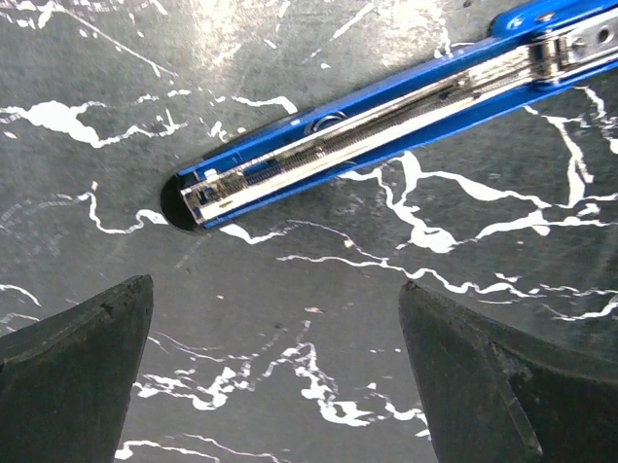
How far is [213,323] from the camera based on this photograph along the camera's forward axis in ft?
0.65

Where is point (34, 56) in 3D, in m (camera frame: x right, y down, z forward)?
(-0.103, -0.065, 0.150)

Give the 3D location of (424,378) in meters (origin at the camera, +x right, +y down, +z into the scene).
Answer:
(0.034, 0.044, 0.127)

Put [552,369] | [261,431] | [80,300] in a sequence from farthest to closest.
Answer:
[261,431]
[80,300]
[552,369]

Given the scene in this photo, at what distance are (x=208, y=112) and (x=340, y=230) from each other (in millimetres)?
74

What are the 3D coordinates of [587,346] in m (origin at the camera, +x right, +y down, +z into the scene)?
(0.143, 0.060, 0.224)

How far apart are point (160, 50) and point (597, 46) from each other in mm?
156

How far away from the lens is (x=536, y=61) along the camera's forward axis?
0.15 metres

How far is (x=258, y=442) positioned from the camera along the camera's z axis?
0.750ft

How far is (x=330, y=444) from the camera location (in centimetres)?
23.4

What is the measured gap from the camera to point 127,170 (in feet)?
0.55

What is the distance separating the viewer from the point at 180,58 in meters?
0.15

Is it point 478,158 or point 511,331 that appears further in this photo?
point 478,158

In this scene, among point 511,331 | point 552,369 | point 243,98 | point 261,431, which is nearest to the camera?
point 552,369

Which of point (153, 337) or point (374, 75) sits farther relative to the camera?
point (153, 337)

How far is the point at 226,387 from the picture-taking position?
8.39 inches

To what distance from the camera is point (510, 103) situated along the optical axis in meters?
0.16

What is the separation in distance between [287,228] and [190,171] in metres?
0.05

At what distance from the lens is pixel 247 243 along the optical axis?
0.608 feet

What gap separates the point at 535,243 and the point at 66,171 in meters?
0.21

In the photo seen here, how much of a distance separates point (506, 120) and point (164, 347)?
0.18m

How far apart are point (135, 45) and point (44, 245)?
95 millimetres

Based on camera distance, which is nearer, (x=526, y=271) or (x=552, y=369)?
(x=552, y=369)
